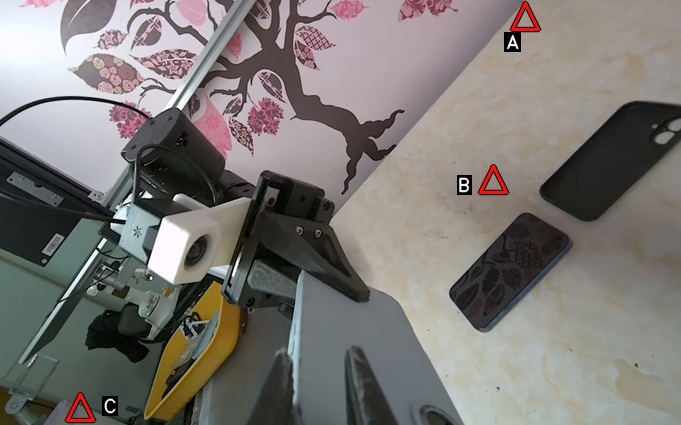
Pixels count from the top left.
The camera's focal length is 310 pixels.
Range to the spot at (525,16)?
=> About 64.9 centimetres
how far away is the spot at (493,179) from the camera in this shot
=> About 50.3 centimetres
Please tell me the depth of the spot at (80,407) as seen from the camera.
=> About 115.2 centimetres
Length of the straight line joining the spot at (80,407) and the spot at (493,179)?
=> About 154.8 centimetres
